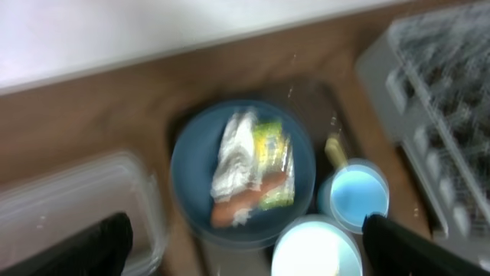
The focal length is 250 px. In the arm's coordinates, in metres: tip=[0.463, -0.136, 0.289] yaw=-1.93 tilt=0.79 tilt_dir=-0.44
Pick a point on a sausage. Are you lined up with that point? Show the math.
Sausage: at (243, 200)
Spot straight below the gripper: (228, 224)
Error right in the picture ≈ 0.020 m
Error up in the picture ≈ 0.033 m
Picture right, in the arm's axes = (cos(yaw), sin(yaw)) = (cos(-1.93), sin(-1.93)) = (-0.352, -0.936)
Picture up, in the arm's axes = (-sin(yaw), cos(yaw)) = (0.936, -0.352)
Move = error right · picture right + error up · picture up = 0.020 · (-0.352, -0.936) + 0.033 · (0.936, -0.352) = (0.024, -0.030) m
Target = tip + move = (0.463, -0.136) + (0.024, -0.030) = (0.487, -0.166) m
Length of the move = √(0.024² + (-0.030)²) = 0.038 m
Lined up (within 0.02 m)? 0.038 ≥ 0.02, so no
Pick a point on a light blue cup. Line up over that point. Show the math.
Light blue cup: at (354, 192)
Spot straight below the gripper: (228, 224)
Error right in the picture ≈ 0.174 m
Error up in the picture ≈ 0.045 m
Picture right, in the arm's axes = (cos(yaw), sin(yaw)) = (cos(-1.93), sin(-1.93)) = (-0.352, -0.936)
Picture up, in the arm's axes = (-sin(yaw), cos(yaw)) = (0.936, -0.352)
Move = error right · picture right + error up · picture up = 0.174 · (-0.352, -0.936) + 0.045 · (0.936, -0.352) = (-0.019, -0.179) m
Target = tip + move = (0.463, -0.136) + (-0.019, -0.179) = (0.444, -0.315) m
Length of the move = √((-0.019)² + (-0.179)²) = 0.180 m
Lined up before moving (within 0.02 m)? 0.180 ≥ 0.02, so no
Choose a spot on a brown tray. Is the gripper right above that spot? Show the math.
Brown tray: at (303, 96)
Spot straight below the gripper: (228, 224)
Error right in the picture ≈ 0.126 m
Error up in the picture ≈ 0.218 m
Picture right, in the arm's axes = (cos(yaw), sin(yaw)) = (cos(-1.93), sin(-1.93)) = (-0.352, -0.936)
Picture up, in the arm's axes = (-sin(yaw), cos(yaw)) = (0.936, -0.352)
Move = error right · picture right + error up · picture up = 0.126 · (-0.352, -0.936) + 0.218 · (0.936, -0.352) = (0.160, -0.195) m
Target = tip + move = (0.463, -0.136) + (0.160, -0.195) = (0.623, -0.331) m
Length of the move = √(0.160² + (-0.195)²) = 0.252 m
Lined up (within 0.02 m)? 0.252 ≥ 0.02, so no
